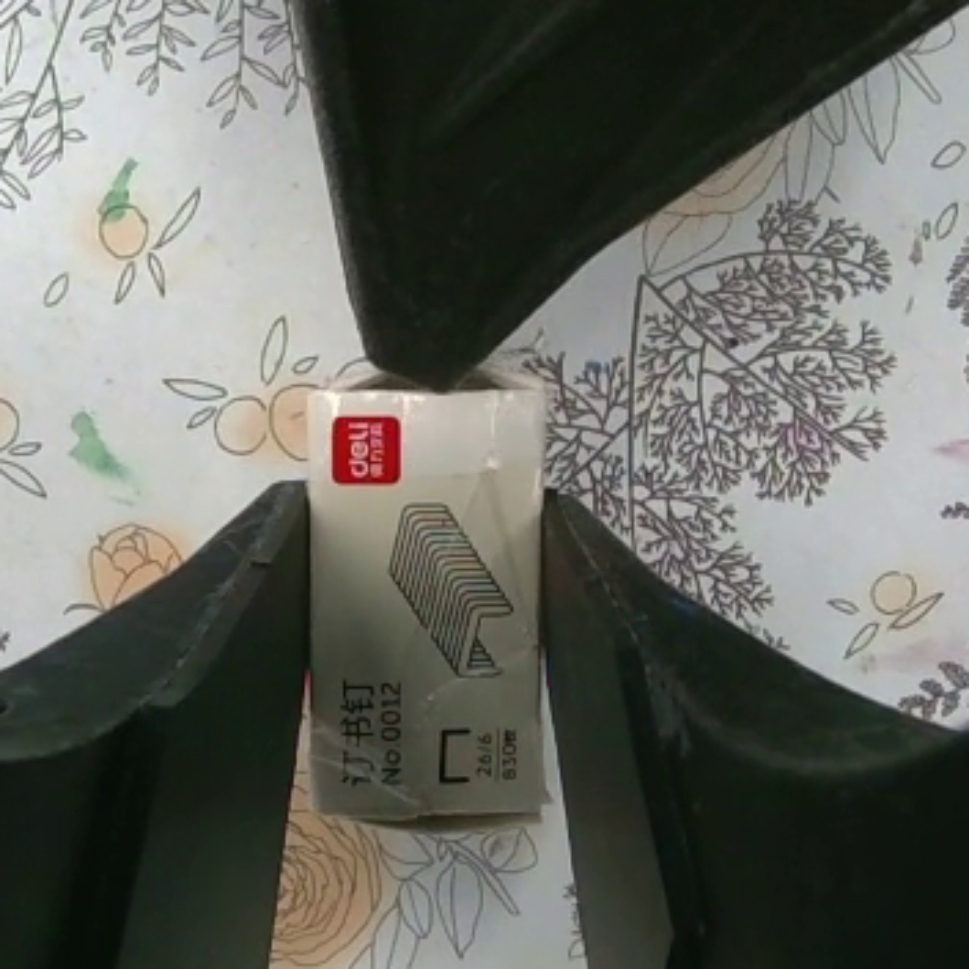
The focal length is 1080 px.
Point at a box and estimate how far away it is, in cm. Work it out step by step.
Pixel: (424, 489)
Edges: (425, 393), (425, 816)
Size in the image = 816 - 393 = 423 px
Real size ≈ 5.2 cm
Depth = focal length · real size / size in the image = 1080 · 5.2 / 423 = 13.3 cm
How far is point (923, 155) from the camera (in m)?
0.170
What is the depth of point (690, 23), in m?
0.101
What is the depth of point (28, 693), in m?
0.077
